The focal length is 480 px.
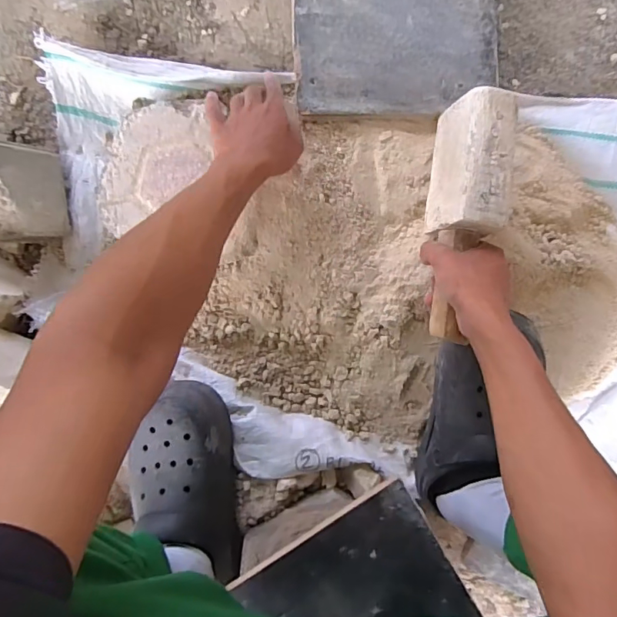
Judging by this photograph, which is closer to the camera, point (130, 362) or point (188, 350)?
point (130, 362)

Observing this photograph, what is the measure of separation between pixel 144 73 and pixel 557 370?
0.610 metres

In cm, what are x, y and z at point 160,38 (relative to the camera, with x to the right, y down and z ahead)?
(-18.3, -33.7, 58.9)

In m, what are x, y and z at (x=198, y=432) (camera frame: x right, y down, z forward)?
(-0.118, 0.135, 0.548)

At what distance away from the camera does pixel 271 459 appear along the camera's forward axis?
0.596 metres

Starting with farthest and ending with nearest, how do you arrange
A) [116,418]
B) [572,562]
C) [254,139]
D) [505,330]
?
[254,139]
[505,330]
[572,562]
[116,418]

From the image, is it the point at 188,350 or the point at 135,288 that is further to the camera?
the point at 188,350

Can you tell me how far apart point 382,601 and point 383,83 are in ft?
1.873

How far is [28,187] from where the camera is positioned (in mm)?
550

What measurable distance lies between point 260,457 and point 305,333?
0.158 meters

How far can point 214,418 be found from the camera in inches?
22.28

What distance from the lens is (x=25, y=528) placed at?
20.4cm

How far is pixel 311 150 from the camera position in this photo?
561 millimetres

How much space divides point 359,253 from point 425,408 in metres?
0.215

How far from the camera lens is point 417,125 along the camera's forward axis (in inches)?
21.69

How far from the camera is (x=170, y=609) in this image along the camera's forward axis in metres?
0.334

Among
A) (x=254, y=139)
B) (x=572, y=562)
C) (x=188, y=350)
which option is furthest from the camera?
(x=188, y=350)

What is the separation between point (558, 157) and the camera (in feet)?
1.872

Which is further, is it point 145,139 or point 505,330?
point 145,139

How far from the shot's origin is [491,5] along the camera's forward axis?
0.541 meters

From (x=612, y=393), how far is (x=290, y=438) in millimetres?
410

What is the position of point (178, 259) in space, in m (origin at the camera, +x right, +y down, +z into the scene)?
(-0.084, -0.033, 0.319)

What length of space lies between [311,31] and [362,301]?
1.078ft
